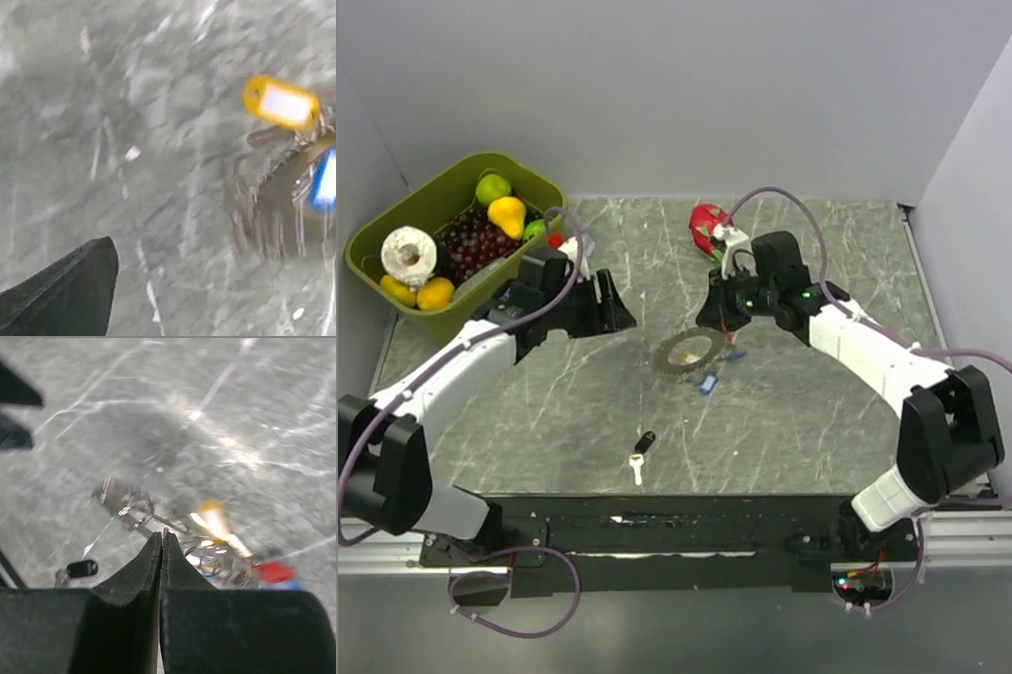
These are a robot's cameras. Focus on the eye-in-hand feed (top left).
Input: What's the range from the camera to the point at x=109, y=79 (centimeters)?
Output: Depth: 28.4 centimeters.
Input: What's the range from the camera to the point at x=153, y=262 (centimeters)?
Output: Depth: 30.1 centimeters.
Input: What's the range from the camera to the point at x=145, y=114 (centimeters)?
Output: Depth: 29.4 centimeters.
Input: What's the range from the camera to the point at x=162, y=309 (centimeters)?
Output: Depth: 30.6 centimeters.
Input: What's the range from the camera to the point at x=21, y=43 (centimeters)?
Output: Depth: 26.6 centimeters.
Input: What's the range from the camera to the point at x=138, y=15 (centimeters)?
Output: Depth: 28.8 centimeters.
